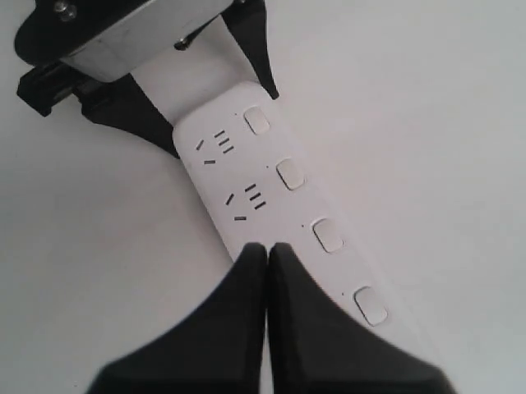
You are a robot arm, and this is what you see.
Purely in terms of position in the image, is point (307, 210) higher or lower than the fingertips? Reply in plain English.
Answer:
Point (307, 210) is higher in the image.
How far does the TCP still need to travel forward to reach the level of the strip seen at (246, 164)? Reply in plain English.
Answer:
5.2in or so.
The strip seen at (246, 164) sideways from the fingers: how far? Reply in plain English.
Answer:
Should be 0.4in left.
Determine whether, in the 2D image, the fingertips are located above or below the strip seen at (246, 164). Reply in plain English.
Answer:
In the 2D image, the fingertips are below the strip seen at (246, 164).
